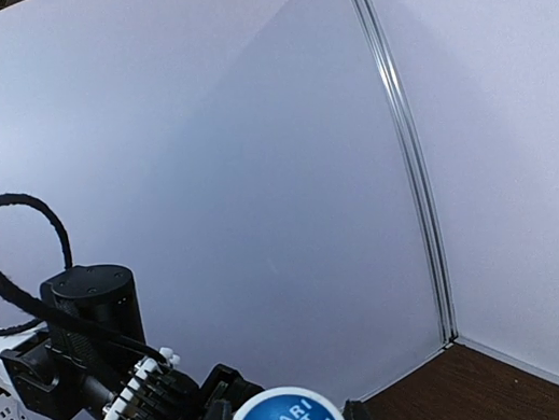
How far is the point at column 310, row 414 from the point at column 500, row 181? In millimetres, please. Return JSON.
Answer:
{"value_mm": 608}
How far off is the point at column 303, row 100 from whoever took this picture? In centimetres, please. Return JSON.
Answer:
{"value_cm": 65.4}
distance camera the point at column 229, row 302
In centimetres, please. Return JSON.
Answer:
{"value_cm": 61.6}
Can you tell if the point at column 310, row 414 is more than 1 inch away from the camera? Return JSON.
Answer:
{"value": true}
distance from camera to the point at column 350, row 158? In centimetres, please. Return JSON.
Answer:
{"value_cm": 68.9}
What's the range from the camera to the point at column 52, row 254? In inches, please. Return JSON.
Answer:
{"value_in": 20.3}
